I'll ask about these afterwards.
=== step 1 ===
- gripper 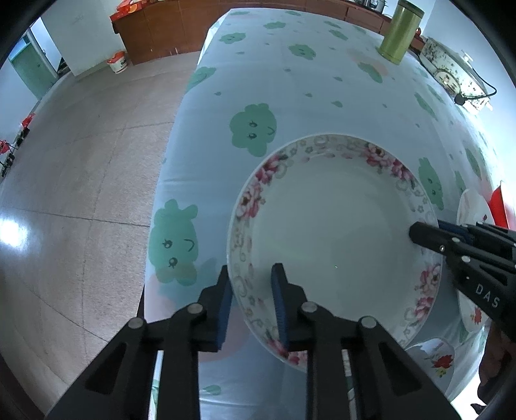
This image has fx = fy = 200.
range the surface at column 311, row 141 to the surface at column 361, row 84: 18.7 centimeters
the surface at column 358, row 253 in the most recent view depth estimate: 13.9 centimeters
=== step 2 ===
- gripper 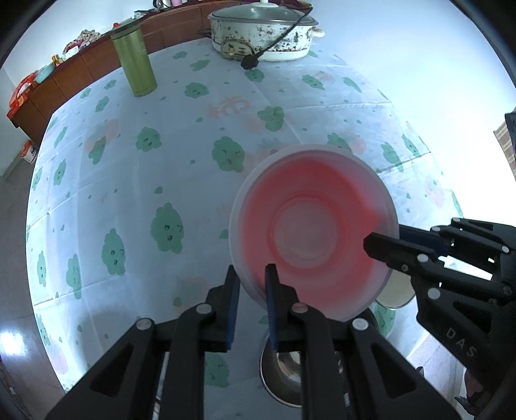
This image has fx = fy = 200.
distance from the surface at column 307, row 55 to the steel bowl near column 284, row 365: 67.8 centimeters
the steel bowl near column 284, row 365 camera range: 16.4 centimeters
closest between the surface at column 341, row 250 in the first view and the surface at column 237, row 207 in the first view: the surface at column 237, row 207 in the first view
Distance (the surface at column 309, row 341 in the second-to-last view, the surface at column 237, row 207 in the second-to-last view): 8.3 centimeters
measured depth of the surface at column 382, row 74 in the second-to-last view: 21.6 centimeters
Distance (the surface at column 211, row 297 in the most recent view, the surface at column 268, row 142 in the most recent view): 24.8 centimeters
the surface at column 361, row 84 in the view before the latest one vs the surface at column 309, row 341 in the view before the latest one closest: the surface at column 309, row 341 in the view before the latest one
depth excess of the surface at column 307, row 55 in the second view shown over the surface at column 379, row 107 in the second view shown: 5.6 centimeters
